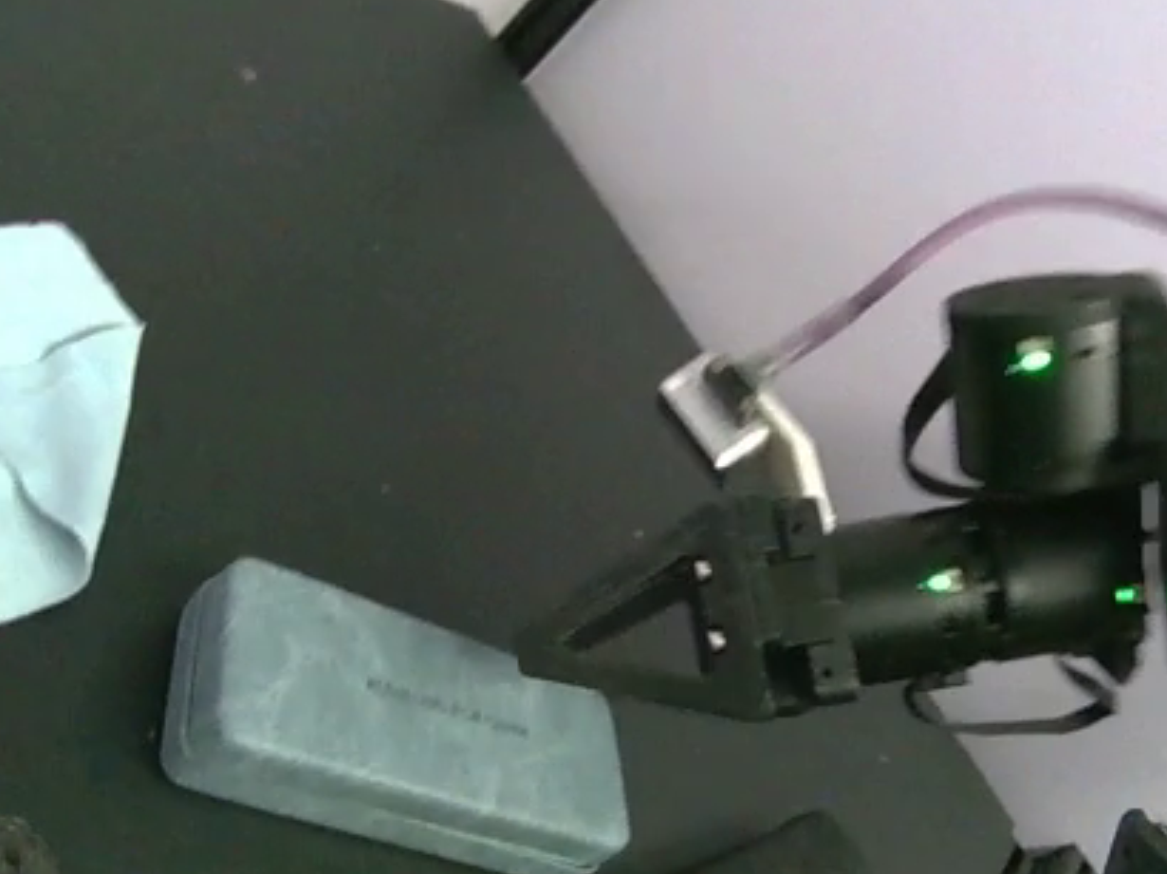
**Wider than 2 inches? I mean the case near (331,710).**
yes

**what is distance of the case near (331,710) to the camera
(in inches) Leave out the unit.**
12.9

